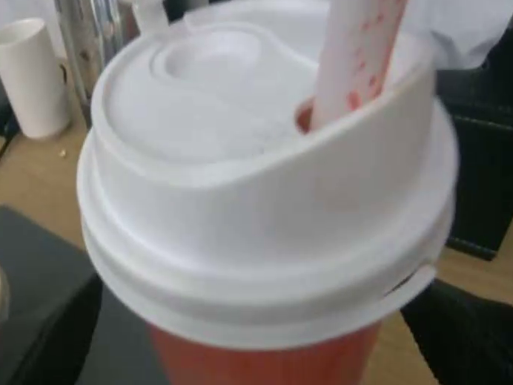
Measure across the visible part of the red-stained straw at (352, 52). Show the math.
Physical size ~ 1.0 cm
Opposite edges: (323, 47), (390, 60)
Size in the image = sqrt((390 - 323)**2 + (60 - 47)**2) = 68 px
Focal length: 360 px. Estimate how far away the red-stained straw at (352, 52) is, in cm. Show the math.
Depth = focal length * physical size / size in the image = 360 * 1.0 / 68 = 5.3 cm
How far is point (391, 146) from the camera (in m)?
0.06
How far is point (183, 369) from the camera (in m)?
0.09
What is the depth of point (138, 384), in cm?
25.8
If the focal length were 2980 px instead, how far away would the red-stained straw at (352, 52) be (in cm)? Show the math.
Depth = focal length * physical size / size in the image = 2980 * 1.0 / 68 = 43.8 cm
